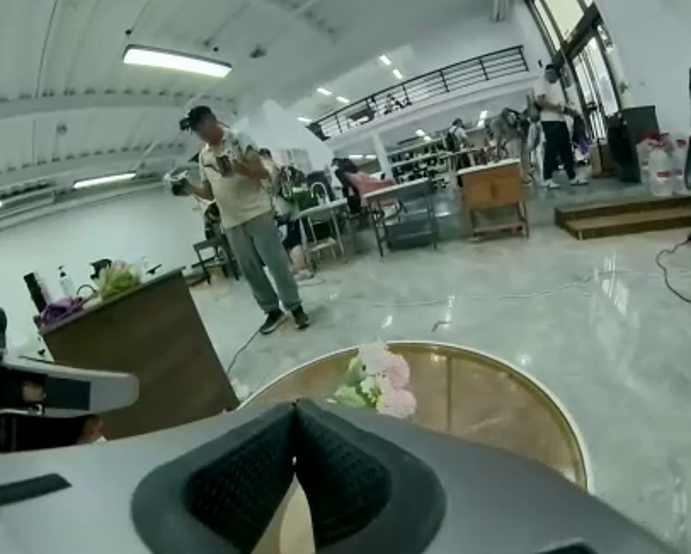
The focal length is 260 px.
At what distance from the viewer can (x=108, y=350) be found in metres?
0.503

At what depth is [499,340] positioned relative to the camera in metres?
1.159

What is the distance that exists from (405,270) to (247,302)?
168.4cm

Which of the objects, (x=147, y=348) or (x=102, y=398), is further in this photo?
(x=147, y=348)

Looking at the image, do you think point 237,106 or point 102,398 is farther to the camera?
point 237,106

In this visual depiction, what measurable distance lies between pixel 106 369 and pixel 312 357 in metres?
1.038

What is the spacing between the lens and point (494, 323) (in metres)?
1.288

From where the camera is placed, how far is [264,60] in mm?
2482

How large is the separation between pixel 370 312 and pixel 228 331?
3.960ft

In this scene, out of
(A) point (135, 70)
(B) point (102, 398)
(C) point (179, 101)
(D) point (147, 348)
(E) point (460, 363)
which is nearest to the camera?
(B) point (102, 398)

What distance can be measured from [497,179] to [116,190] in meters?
6.008

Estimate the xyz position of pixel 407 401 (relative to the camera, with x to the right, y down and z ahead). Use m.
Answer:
(0.102, 0.195, 0.386)

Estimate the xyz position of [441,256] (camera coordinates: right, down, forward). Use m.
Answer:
(0.942, -0.195, 2.486)

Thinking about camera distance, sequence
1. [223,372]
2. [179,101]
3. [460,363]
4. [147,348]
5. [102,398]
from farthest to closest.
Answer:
[179,101] > [223,372] > [147,348] > [460,363] > [102,398]

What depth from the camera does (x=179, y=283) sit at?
72.7 cm

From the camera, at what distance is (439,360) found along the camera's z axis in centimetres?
54.6

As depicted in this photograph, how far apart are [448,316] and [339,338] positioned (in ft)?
2.143

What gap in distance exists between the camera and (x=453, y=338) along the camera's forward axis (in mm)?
1274

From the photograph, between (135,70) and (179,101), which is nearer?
(135,70)

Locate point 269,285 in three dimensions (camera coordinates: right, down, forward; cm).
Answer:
(-56.6, 6.6, 185.6)

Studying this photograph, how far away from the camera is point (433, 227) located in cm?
283.8

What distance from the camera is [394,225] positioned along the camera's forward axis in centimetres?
313.0

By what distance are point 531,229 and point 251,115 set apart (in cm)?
396.5
